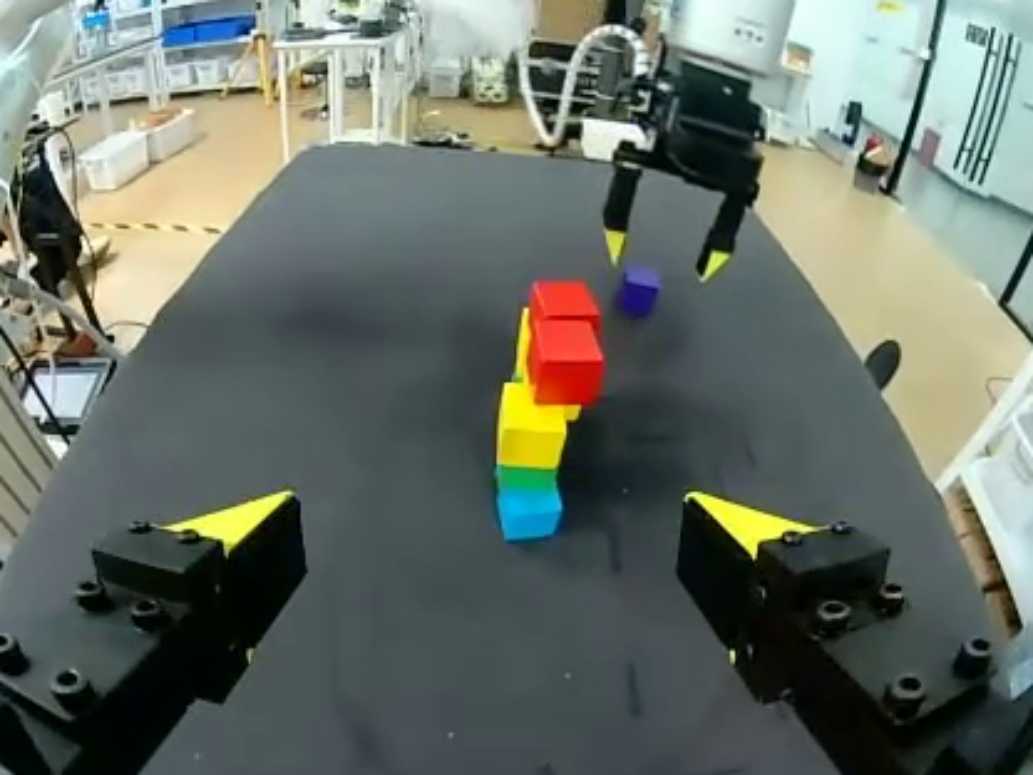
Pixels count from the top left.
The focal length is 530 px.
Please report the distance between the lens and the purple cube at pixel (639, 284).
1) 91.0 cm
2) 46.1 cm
2
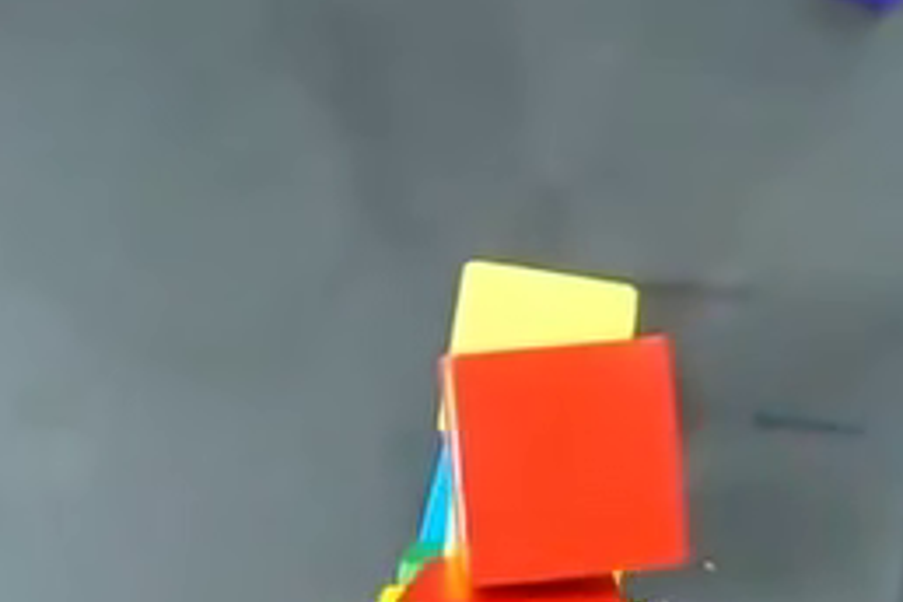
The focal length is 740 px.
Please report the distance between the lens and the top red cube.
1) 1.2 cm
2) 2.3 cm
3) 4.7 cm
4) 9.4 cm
4
